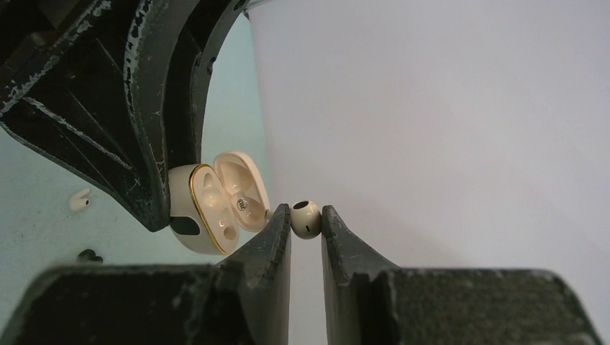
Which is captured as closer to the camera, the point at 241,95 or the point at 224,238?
the point at 224,238

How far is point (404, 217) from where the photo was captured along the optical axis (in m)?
0.72

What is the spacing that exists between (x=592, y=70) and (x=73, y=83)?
836 mm

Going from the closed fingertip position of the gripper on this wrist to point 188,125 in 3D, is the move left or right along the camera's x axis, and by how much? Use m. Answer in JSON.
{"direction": "left", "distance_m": 0.058}

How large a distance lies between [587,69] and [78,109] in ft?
2.73

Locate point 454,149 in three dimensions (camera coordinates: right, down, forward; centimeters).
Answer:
(32.8, -5.2, 69.2)

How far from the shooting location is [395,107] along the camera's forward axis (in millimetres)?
744

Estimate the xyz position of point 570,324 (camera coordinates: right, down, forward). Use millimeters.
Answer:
(26, 15, 30)

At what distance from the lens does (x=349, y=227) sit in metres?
0.76

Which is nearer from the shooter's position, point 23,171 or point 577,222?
point 23,171

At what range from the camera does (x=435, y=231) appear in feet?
2.27

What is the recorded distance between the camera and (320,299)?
2.518 feet

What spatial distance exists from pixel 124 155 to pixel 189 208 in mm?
37

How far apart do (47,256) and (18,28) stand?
29.4 cm

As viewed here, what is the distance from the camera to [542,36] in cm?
64.5

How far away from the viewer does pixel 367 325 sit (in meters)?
0.05

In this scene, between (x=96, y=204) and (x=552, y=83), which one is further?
(x=552, y=83)

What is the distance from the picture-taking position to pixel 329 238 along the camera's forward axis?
0.10 metres

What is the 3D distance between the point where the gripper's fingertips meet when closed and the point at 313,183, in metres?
0.65

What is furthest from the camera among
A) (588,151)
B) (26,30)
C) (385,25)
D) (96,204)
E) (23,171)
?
(385,25)

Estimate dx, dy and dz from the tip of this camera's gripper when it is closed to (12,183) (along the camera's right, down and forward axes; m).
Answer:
(-0.277, -0.008, 0.139)

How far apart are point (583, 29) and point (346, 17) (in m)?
0.51

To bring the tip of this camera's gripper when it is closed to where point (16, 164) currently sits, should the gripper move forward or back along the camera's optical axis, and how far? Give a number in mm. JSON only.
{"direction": "forward", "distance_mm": 145}

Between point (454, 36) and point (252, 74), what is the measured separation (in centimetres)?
50.8

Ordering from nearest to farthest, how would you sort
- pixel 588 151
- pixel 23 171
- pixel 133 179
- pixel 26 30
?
pixel 26 30
pixel 133 179
pixel 23 171
pixel 588 151

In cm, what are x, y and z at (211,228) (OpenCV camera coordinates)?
(-4.7, 2.7, 15.3)

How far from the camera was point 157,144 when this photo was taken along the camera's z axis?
126 mm
